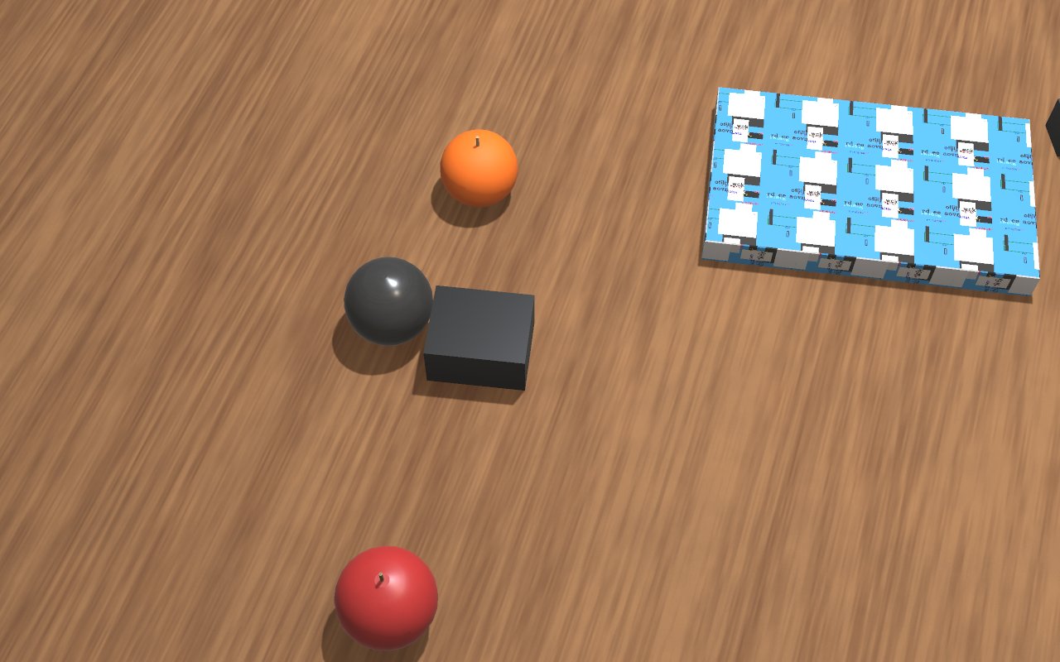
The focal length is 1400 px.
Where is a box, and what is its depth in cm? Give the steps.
Pixel: (872, 192)
Opposite edges: (709, 174), (1034, 208)
Size in pixels = sqrt((1034 - 709)**2 + (208 - 174)**2) = 327 px
Real size ~ 25.7 cm
Distance from the camera = focal length * real size / size in pixels = 1400 * 25.7 / 327 = 110.0 cm
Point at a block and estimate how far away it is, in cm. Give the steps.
Pixel: (479, 338)
Opposite edges: (427, 332), (531, 343)
Size in pixels = sqrt((531 - 427)**2 + (343 - 332)**2) = 105 px
Real size ~ 7.7 cm
Distance from the camera = focal length * real size / size in pixels = 1400 * 7.7 / 105 = 102.7 cm
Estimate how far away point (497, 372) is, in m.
1.027
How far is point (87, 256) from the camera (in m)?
1.110
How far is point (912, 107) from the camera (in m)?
1.158
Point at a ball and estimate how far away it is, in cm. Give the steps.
Pixel: (388, 301)
Opposite edges: (379, 344), (396, 257)
Size in pixels = sqrt((396 - 379)**2 + (344 - 257)**2) = 89 px
Real size ~ 6.5 cm
Distance from the camera = focal length * real size / size in pixels = 1400 * 6.5 / 89 = 102.2 cm
